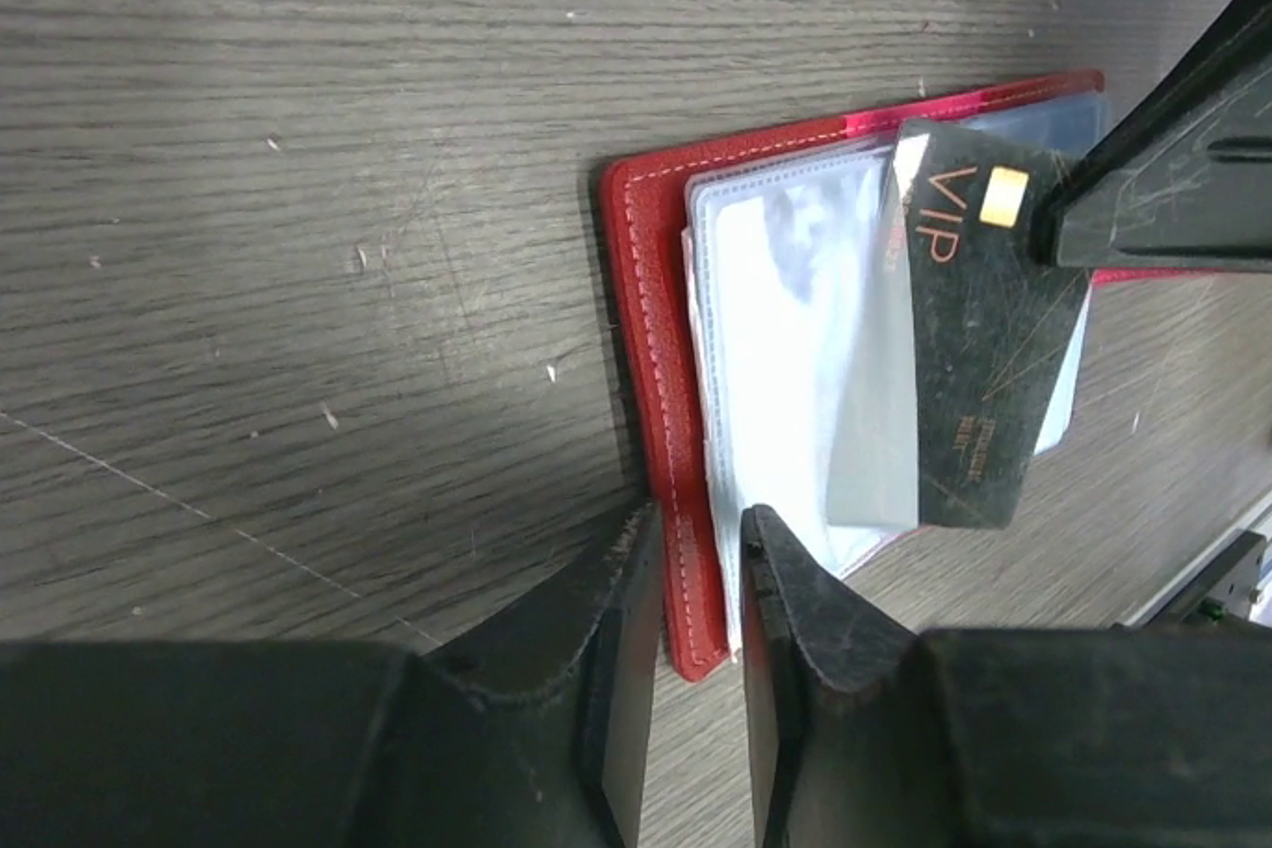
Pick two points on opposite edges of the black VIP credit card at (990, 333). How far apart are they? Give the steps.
Physical size ≈ 8.6 cm
Edges: (990, 136), (990, 526)
Size in the image = 526 - 136 = 390 px
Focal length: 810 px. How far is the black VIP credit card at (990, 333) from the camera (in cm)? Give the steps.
Distance from the camera = focal length * physical size / size in the image = 810 * 8.6 / 390 = 17.9 cm
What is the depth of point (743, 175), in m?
0.136
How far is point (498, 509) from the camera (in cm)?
13.0
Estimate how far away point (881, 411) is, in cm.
17.1
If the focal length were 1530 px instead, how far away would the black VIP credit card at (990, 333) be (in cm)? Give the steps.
Distance from the camera = focal length * physical size / size in the image = 1530 * 8.6 / 390 = 33.7 cm
